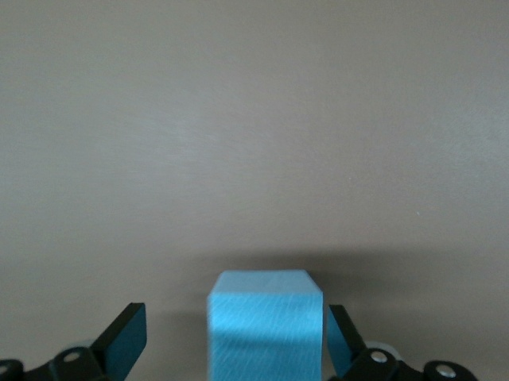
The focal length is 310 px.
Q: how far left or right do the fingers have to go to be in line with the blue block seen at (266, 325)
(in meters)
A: Right: 0.014 meters.
